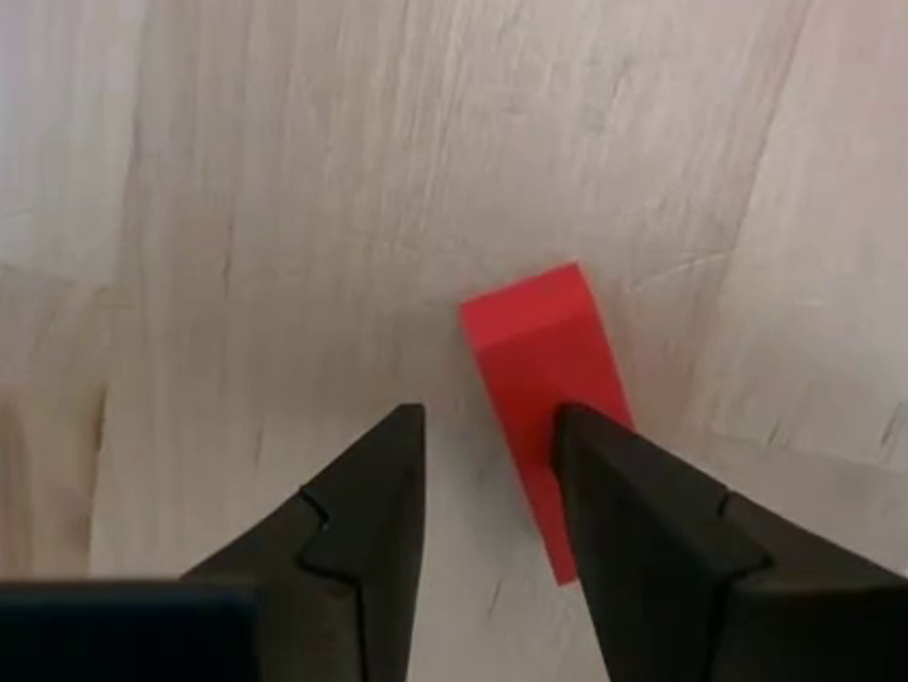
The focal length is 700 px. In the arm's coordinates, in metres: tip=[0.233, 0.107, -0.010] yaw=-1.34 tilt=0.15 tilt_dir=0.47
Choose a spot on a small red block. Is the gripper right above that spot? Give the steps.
Small red block: at (535, 363)
Spot straight below the gripper: (502, 434)
Error right in the picture: about 0.004 m
Error up in the picture: about 0.013 m
Picture right, in the arm's axes = (cos(yaw), sin(yaw)) = (cos(-1.34), sin(-1.34)) = (0.229, -0.973)
Picture up, in the arm's axes = (-sin(yaw), cos(yaw)) = (0.973, 0.229)
Move = error right * picture right + error up * picture up = 0.004 * (0.229, -0.973) + 0.013 * (0.973, 0.229) = (0.014, -0.001) m
Goal = tip + move = (0.233, 0.107) + (0.014, -0.001) = (0.247, 0.106) m
Distance to move = sqrt(0.014^2 + (-0.001)^2) = 0.014 m
Lined up (within 0.02 m)? 0.014 < 0.02, so yes
